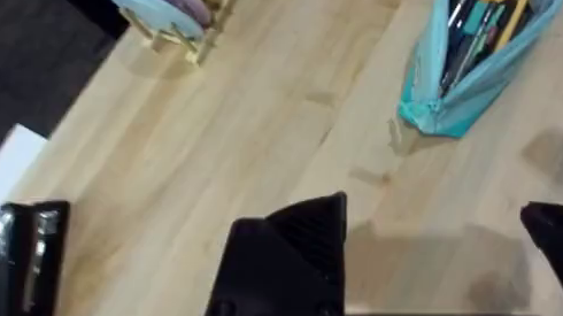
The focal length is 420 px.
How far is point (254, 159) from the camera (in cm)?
48.2
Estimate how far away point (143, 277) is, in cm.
46.2
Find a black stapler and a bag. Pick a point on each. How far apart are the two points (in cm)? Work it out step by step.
Black stapler: pixel (28, 279), depth ≈ 44.5 cm
Bag: pixel (438, 113), depth ≈ 40.6 cm
Gap in the image plane ≈ 46.1 cm
Depth gap = 44.5 − 40.6 = 3.9 cm
Straight-line distance = √(gap in the image plane² + depth gap²) = √(46.1² + 3.9²) = 46.3 cm
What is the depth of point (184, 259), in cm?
46.1
